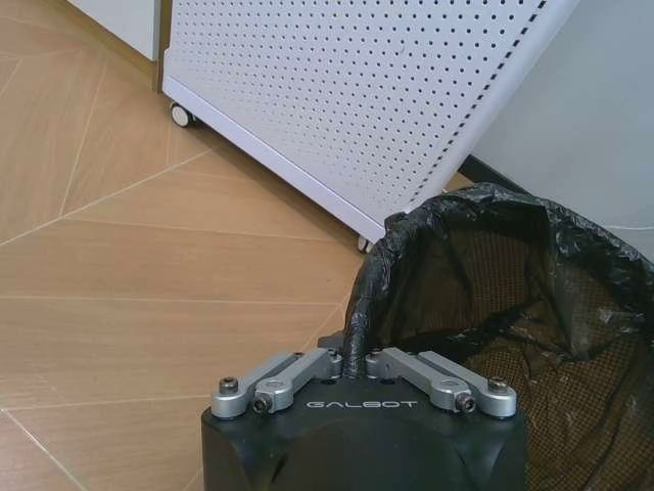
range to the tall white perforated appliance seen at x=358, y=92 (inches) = 23.0
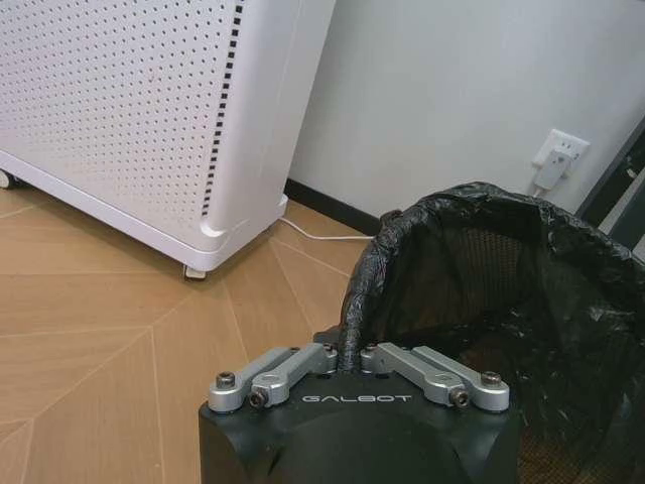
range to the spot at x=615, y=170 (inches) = 29.3
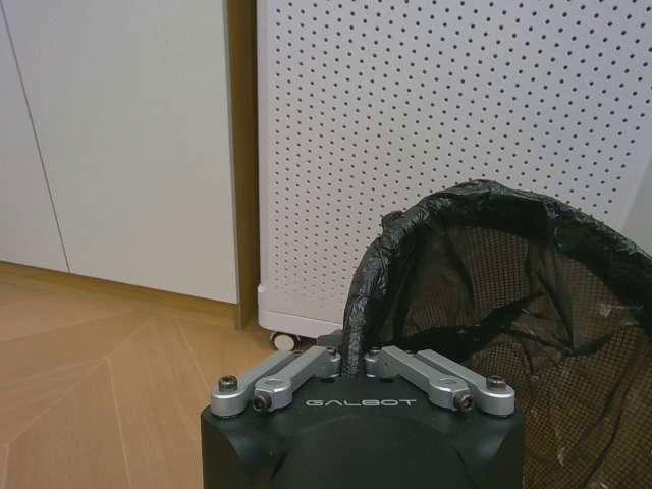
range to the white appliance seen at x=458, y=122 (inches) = 21.6
